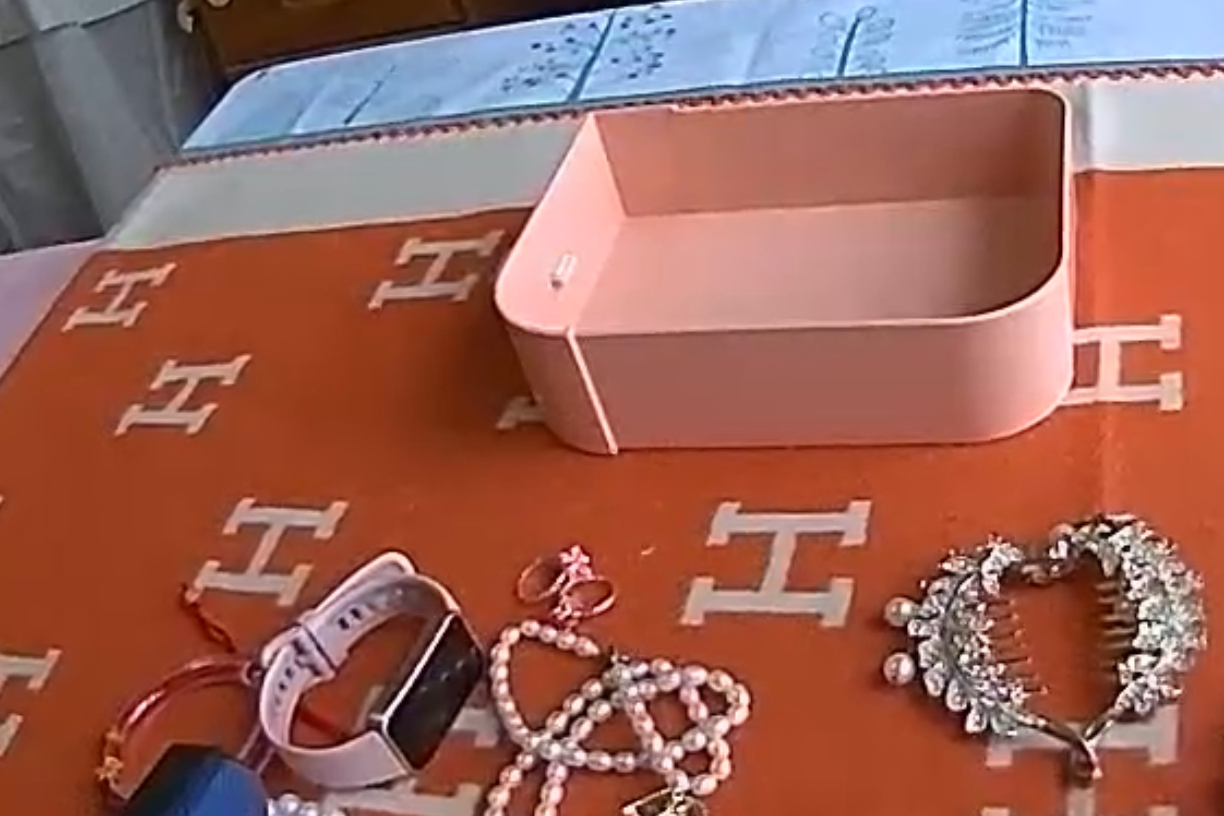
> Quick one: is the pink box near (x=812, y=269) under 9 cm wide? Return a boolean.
False
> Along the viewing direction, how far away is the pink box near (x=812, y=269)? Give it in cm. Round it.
The pink box near (x=812, y=269) appears at a camera distance of 46 cm.
